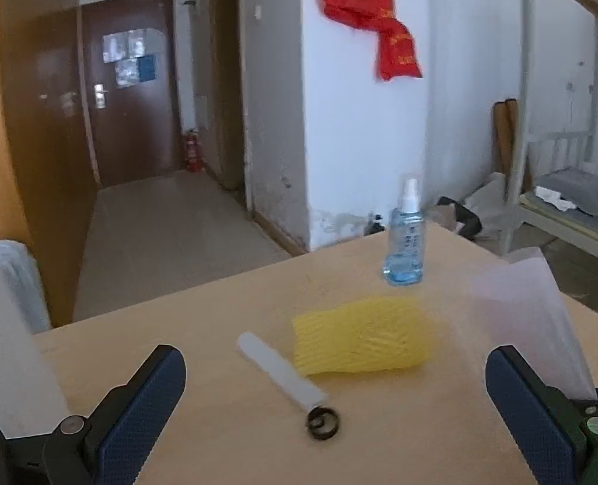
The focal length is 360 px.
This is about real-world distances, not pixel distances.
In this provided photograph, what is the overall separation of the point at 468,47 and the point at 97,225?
293.6 cm

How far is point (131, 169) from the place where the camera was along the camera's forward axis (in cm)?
356.8

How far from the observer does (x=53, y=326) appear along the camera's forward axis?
1.246m

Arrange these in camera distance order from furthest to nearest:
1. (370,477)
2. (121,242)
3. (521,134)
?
(121,242) → (521,134) → (370,477)

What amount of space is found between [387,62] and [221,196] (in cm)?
186.9

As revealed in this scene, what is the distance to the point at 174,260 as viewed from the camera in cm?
204.0

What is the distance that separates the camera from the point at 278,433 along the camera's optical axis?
0.241m

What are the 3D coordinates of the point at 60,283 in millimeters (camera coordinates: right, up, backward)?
(-1212, -200, -1521)

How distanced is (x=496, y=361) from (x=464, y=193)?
2290 mm

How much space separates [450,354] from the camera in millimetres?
296

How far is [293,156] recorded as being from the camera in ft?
5.485

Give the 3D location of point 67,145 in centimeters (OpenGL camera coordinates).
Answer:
(-174.6, 71.4, -221.3)

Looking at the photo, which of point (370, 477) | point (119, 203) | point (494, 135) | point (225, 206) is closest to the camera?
point (370, 477)

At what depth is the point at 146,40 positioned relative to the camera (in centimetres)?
307.7

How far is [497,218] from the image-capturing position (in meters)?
1.852

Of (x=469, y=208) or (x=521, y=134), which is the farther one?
(x=469, y=208)

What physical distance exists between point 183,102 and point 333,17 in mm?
2724

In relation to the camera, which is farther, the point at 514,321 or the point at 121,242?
the point at 121,242

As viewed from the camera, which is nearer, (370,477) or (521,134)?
(370,477)

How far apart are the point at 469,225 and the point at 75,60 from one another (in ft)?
11.764

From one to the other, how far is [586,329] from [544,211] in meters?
1.170

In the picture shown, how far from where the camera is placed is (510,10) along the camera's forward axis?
167.9 cm

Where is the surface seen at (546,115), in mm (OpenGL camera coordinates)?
(1550, 823, -1778)
